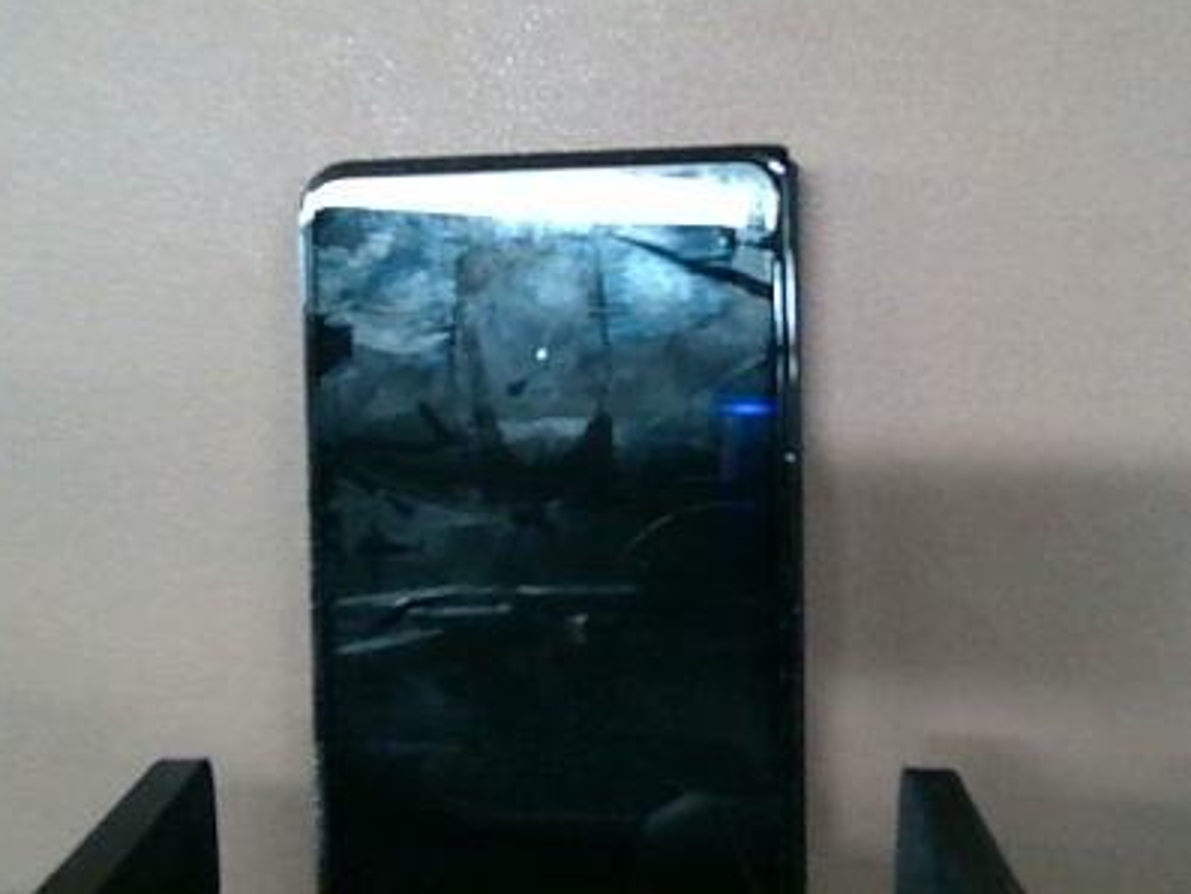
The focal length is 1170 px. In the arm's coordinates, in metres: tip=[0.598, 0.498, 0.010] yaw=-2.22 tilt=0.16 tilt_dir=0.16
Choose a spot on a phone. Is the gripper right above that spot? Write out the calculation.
Phone: at (556, 610)
Where the gripper would land: (574, 781)
Gap right in the image ≈ -0.002 m
Gap up in the image ≈ 0.026 m
Image right, in the arm's axes = (cos(yaw), sin(yaw)) = (cos(-2.22), sin(-2.22)) = (-0.605, -0.797)
Image up, in the arm's axes = (-sin(yaw), cos(yaw)) = (0.797, -0.605)
Move = gap right * image right + gap up * image up = -0.002 * (-0.605, -0.797) + 0.026 * (0.797, -0.605) = (0.022, -0.014) m
New position = tip + move = (0.598, 0.498) + (0.022, -0.014) = (0.620, 0.484) m
Length of the move = sqrt(0.022^2 + (-0.014)^2) = 0.026 m
Lined up (within 0.02 m)? 0.026 >= 0.02, so no
